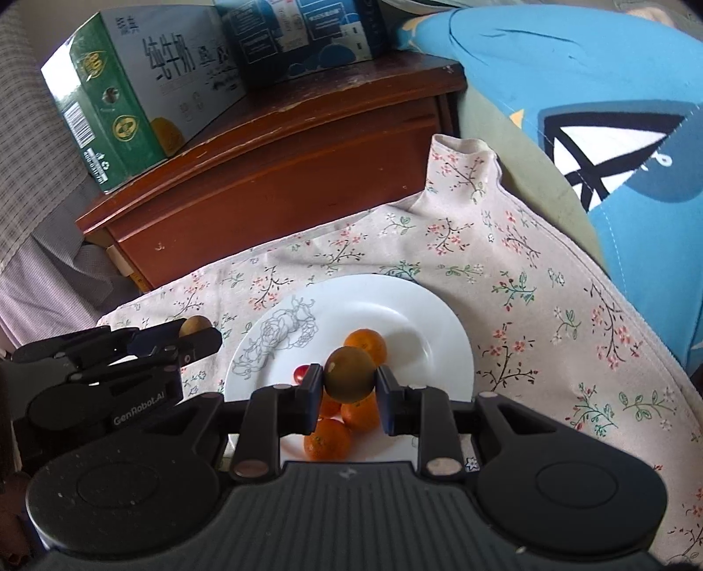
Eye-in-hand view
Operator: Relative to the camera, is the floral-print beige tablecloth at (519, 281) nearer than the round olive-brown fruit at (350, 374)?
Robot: no
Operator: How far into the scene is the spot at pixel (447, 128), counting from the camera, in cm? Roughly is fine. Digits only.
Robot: 32
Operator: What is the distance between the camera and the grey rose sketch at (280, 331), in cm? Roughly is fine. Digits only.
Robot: 30
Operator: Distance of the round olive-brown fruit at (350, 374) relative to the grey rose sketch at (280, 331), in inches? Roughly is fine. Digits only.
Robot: 7
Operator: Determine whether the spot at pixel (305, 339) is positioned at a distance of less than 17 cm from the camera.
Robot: no
